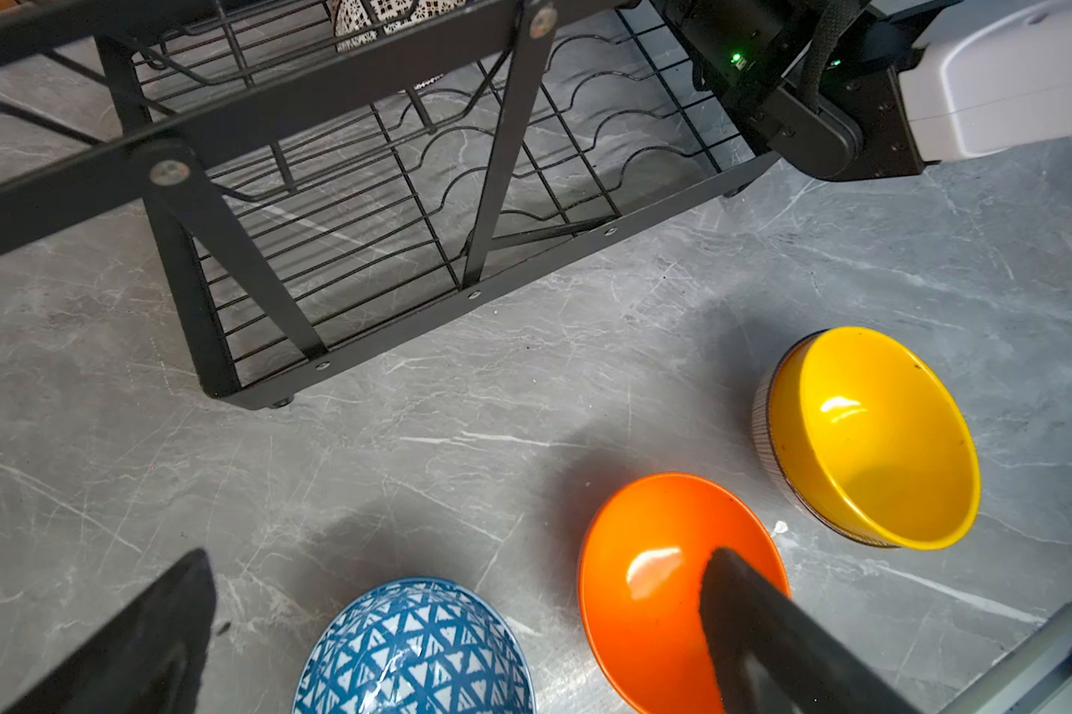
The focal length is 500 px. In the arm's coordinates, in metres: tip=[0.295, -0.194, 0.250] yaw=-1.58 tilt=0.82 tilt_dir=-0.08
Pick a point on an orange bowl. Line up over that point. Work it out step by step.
Orange bowl: pixel (661, 527)
Going straight down, the gripper lands at: (436, 515)
Gap right in the image: about 0.131 m
Gap up in the image: about -0.007 m
Image right, in the arm's axes = (cos(yaw), sin(yaw)) = (cos(-1.58), sin(-1.58)) = (-0.009, -1.000)
Image up, in the arm's axes = (-sin(yaw), cos(yaw)) = (1.000, -0.009)
Move = gap right * image right + gap up * image up = 0.131 * (-0.009, -1.000) + (-0.007) * (1.000, -0.009) = (-0.008, -0.131) m
New position = tip + move = (0.295, -0.194) + (-0.008, -0.131) = (0.287, -0.325) m
Distance to move = sqrt((-0.008)^2 + (-0.131)^2) = 0.131 m
Lined up already (within 0.02 m)? 0.131 >= 0.02, so no
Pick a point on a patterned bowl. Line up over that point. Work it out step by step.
Patterned bowl: pixel (416, 670)
Going straight down, the gripper lands at: (436, 515)
Gap right in the image: about -0.010 m
Gap up in the image: about -0.076 m
Image right, in the arm's axes = (cos(yaw), sin(yaw)) = (cos(-1.58), sin(-1.58)) = (-0.009, -1.000)
Image up, in the arm's axes = (-sin(yaw), cos(yaw)) = (1.000, -0.009)
Move = gap right * image right + gap up * image up = -0.010 * (-0.009, -1.000) + (-0.076) * (1.000, -0.009) = (-0.076, 0.011) m
New position = tip + move = (0.295, -0.194) + (-0.076, 0.011) = (0.219, -0.183) m
Distance to move = sqrt((-0.076)^2 + 0.011^2) = 0.077 m
Lined up already (within 0.02 m)? 0.077 >= 0.02, so no
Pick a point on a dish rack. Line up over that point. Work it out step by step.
Dish rack: pixel (371, 174)
Going straight down, the gripper lands at: (436, 515)
Gap right in the image: about -0.052 m
Gap up in the image: about 0.224 m
Image right, in the arm's axes = (cos(yaw), sin(yaw)) = (cos(-1.58), sin(-1.58)) = (-0.009, -1.000)
Image up, in the arm's axes = (-sin(yaw), cos(yaw)) = (1.000, -0.009)
Move = gap right * image right + gap up * image up = -0.052 * (-0.009, -1.000) + 0.224 * (1.000, -0.009) = (0.224, 0.050) m
New position = tip + move = (0.295, -0.194) + (0.224, 0.050) = (0.519, -0.144) m
Distance to move = sqrt(0.224^2 + 0.050^2) = 0.230 m
Lined up already (within 0.02 m)? 0.230 >= 0.02, so no
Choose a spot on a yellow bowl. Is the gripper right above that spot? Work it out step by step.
Yellow bowl: pixel (861, 429)
Going straight down, the gripper lands at: (436, 515)
Gap right in the image: about 0.265 m
Gap up in the image: about 0.044 m
Image right, in the arm's axes = (cos(yaw), sin(yaw)) = (cos(-1.58), sin(-1.58)) = (-0.009, -1.000)
Image up, in the arm's axes = (-sin(yaw), cos(yaw)) = (1.000, -0.009)
Move = gap right * image right + gap up * image up = 0.265 * (-0.009, -1.000) + 0.044 * (1.000, -0.009) = (0.042, -0.265) m
New position = tip + move = (0.295, -0.194) + (0.042, -0.265) = (0.337, -0.459) m
Distance to move = sqrt(0.042^2 + (-0.265)^2) = 0.268 m
Lined up (within 0.02 m)? 0.268 >= 0.02, so no
